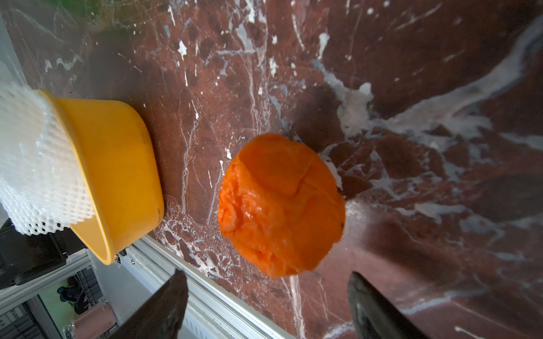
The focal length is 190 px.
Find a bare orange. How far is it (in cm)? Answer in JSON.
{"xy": [281, 205], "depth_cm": 7.1}
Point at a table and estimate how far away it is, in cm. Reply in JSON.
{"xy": [411, 87], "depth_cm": 8.0}
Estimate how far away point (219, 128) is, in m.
0.146
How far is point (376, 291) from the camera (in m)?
0.078
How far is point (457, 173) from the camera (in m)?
0.079
